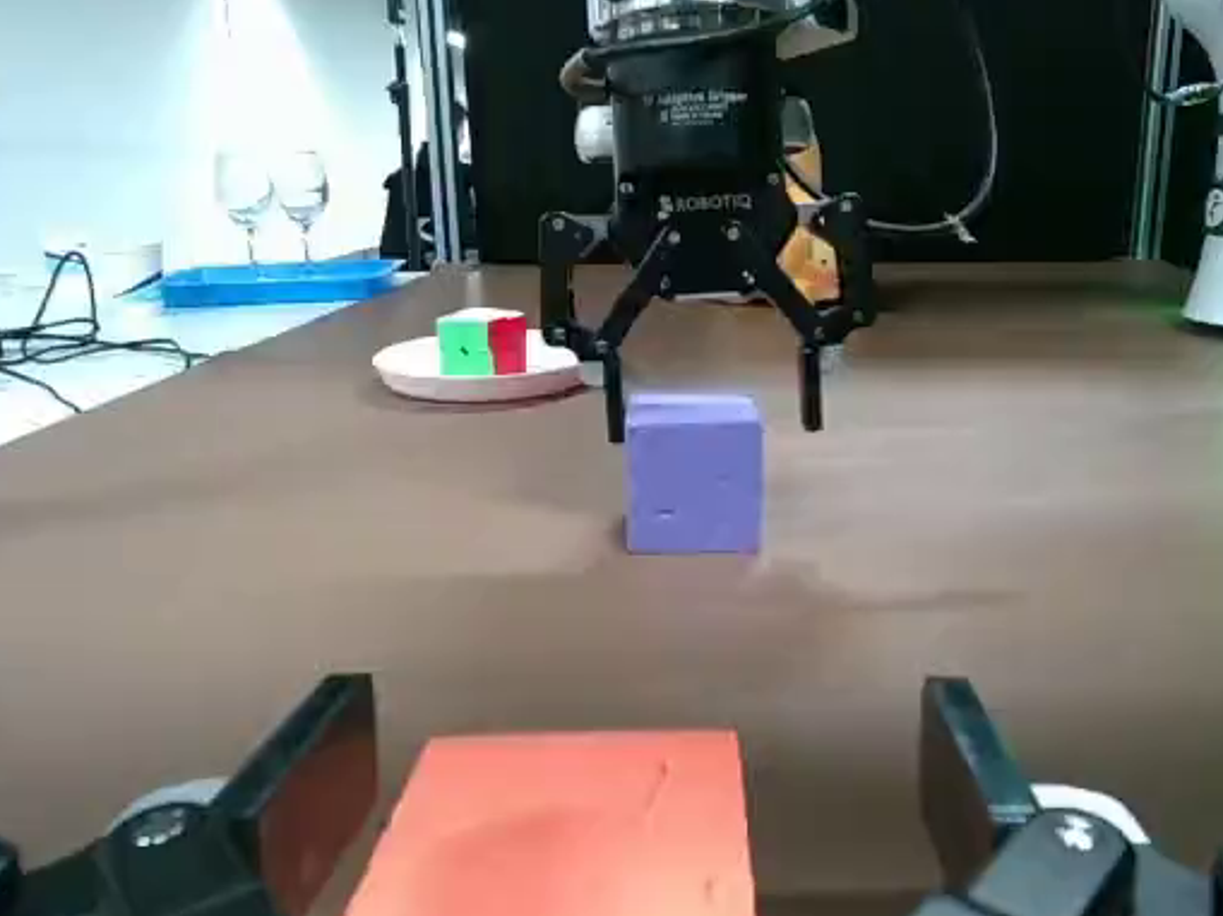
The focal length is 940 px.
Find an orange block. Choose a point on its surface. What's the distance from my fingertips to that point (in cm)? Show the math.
Where the fingertips would meet: at (654, 691), depth: about 15.6 cm
Orange block: at (558, 835), depth: about 15.7 cm
Ahead = object depth - fingertip depth = 15.7 - 15.6 = 0.1 cm
Right of the fingertips: about -1.6 cm
Down from the fingertips: about 2.5 cm
Total distance = sqrt(ahead^2 + right^2 + down^2) = sqrt(0.1^2 + (-1.6)^2 + 2.5^2) = 3.0 cm
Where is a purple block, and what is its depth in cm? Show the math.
Pixel: (695, 477)
Opposite edges: (694, 393), (694, 554)
Size in pixels = 554 - 393 = 161 px
True size: about 7.2 cm
Depth = focal length * true size / size in pixels = 940 * 7.2 / 161 = 42.0 cm
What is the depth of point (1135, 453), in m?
0.550
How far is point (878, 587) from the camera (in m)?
0.383
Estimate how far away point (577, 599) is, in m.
0.376
